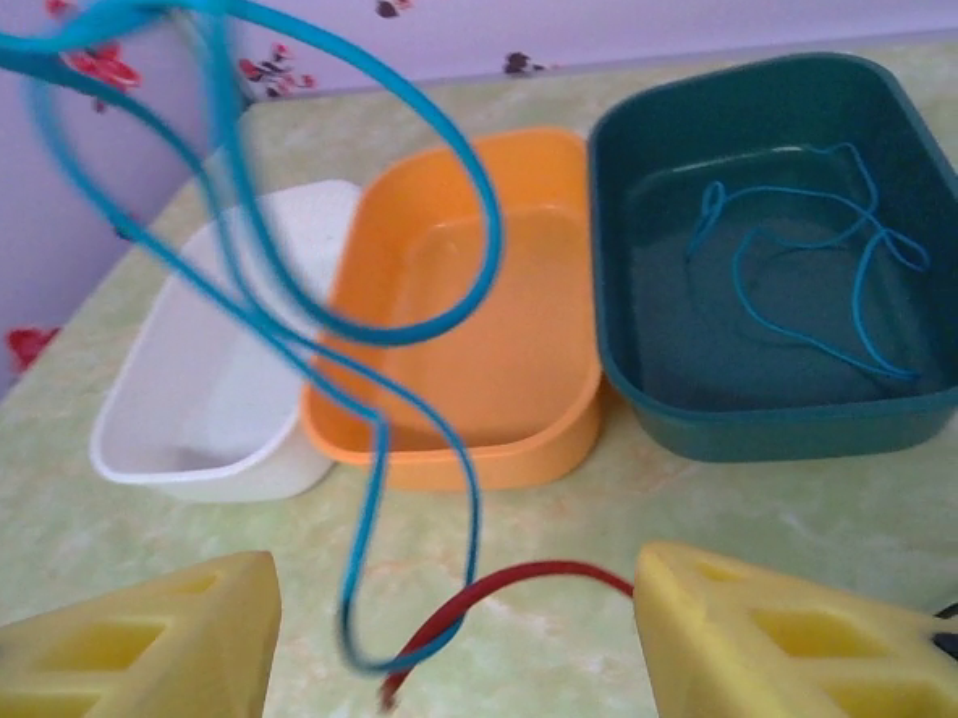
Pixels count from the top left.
Q: Which way, left or right, should the orange bin @ x=513, y=377 be dragged across the image to reach the teal bin @ x=722, y=390?
A: right
Q: Would moving the gripper ahead by 10 cm leave its fingertips short of the teal bin @ x=722, y=390? (yes/no)
A: Yes
